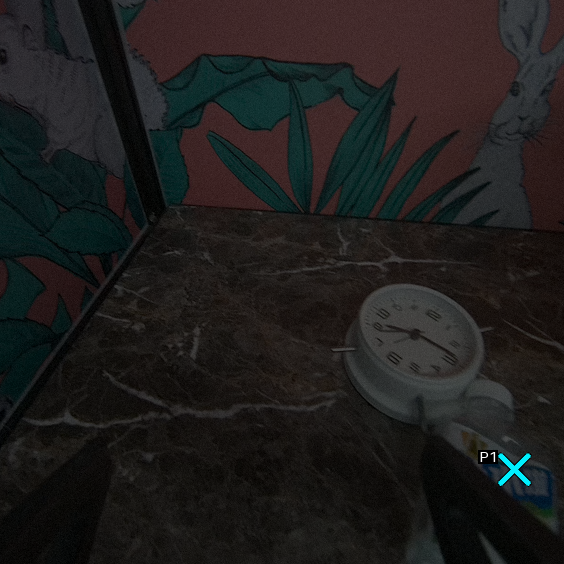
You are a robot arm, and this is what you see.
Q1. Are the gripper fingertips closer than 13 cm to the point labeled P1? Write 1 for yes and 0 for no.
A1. 0

